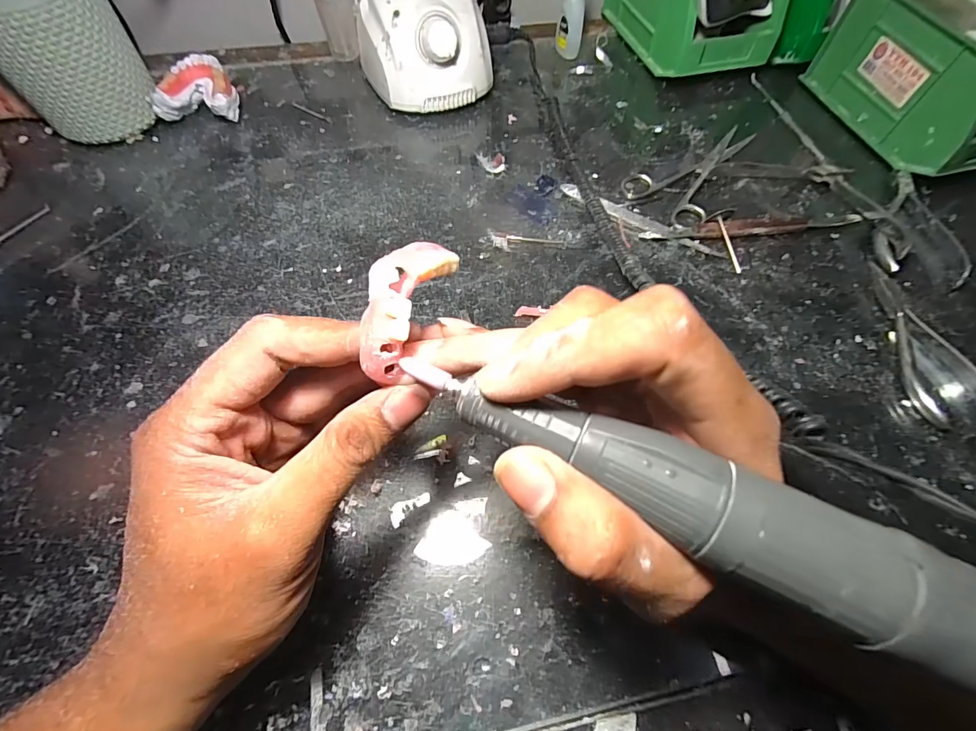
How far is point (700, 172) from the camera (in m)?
0.35
